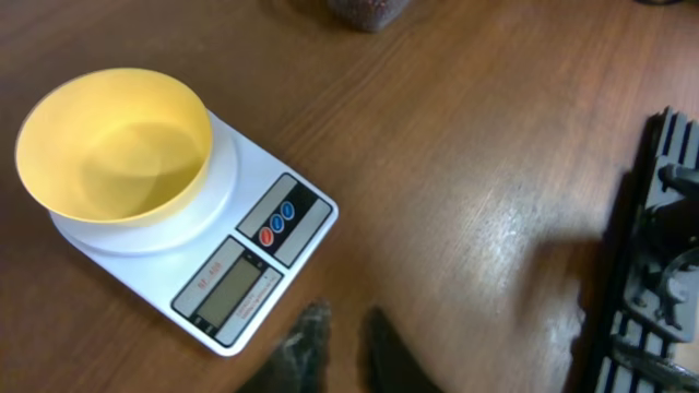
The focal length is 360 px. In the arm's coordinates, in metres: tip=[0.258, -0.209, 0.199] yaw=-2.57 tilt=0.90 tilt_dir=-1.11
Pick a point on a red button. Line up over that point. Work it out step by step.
Red button: pixel (265, 233)
Where the gripper would land: (311, 349)
Offset right in the image: about -0.044 m
Offset up in the image: about 0.087 m
Image right, in the arm's axes = (cos(yaw), sin(yaw)) = (cos(-2.57), sin(-2.57)) = (-0.841, -0.541)
Image up, in the arm's axes = (-sin(yaw), cos(yaw)) = (0.541, -0.841)
Move = offset right * image right + offset up * image up = -0.044 * (-0.841, -0.541) + 0.087 * (0.541, -0.841) = (0.084, -0.049) m
Target = tip + move = (0.258, -0.209) + (0.084, -0.049) = (0.342, -0.258) m
Distance to move = sqrt(0.084^2 + (-0.049)^2) = 0.097 m
Lined up before the move (within 0.02 m)? 0.097 >= 0.02, so no
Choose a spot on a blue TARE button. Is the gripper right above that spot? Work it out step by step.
Blue TARE button: pixel (287, 207)
Where the gripper would land: (311, 349)
Offset right in the image: about -0.027 m
Offset up in the image: about 0.111 m
Image right, in the arm's axes = (cos(yaw), sin(yaw)) = (cos(-2.57), sin(-2.57)) = (-0.841, -0.541)
Image up, in the arm's axes = (-sin(yaw), cos(yaw)) = (0.541, -0.841)
Move = offset right * image right + offset up * image up = -0.027 * (-0.841, -0.541) + 0.111 * (0.541, -0.841) = (0.083, -0.079) m
Target = tip + move = (0.258, -0.209) + (0.083, -0.079) = (0.341, -0.288) m
Distance to move = sqrt(0.083^2 + (-0.079)^2) = 0.115 m
Lined up (within 0.02 m)? 0.115 >= 0.02, so no
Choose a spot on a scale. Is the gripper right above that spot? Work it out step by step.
Scale: pixel (212, 263)
Where the gripper would land: (311, 349)
Offset right in the image: about -0.082 m
Offset up in the image: about 0.060 m
Image right, in the arm's axes = (cos(yaw), sin(yaw)) = (cos(-2.57), sin(-2.57)) = (-0.841, -0.541)
Image up, in the arm's axes = (-sin(yaw), cos(yaw)) = (0.541, -0.841)
Move = offset right * image right + offset up * image up = -0.082 * (-0.841, -0.541) + 0.060 * (0.541, -0.841) = (0.101, -0.006) m
Target = tip + move = (0.258, -0.209) + (0.101, -0.006) = (0.359, -0.215) m
Distance to move = sqrt(0.101^2 + (-0.006)^2) = 0.101 m
Lined up (within 0.02 m)? 0.101 >= 0.02, so no
